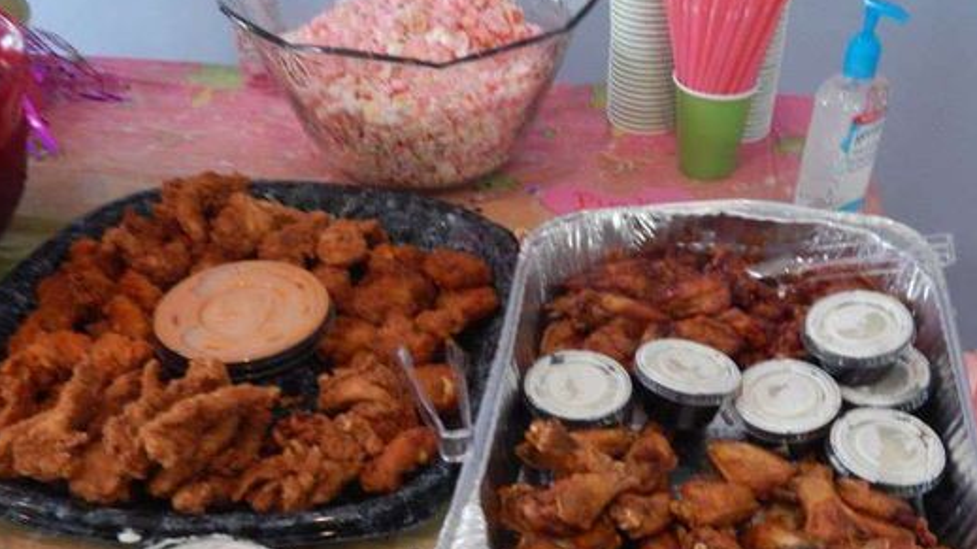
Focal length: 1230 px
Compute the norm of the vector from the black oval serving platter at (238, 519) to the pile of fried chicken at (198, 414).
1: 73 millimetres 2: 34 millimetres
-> 1
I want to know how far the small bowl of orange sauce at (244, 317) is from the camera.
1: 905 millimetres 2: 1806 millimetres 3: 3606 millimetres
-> 1
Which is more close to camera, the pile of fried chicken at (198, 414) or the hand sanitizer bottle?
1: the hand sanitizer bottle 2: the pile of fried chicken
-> 2
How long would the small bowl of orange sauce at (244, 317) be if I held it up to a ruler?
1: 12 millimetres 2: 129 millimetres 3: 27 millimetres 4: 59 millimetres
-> 2
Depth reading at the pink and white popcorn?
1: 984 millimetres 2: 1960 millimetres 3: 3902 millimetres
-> 1
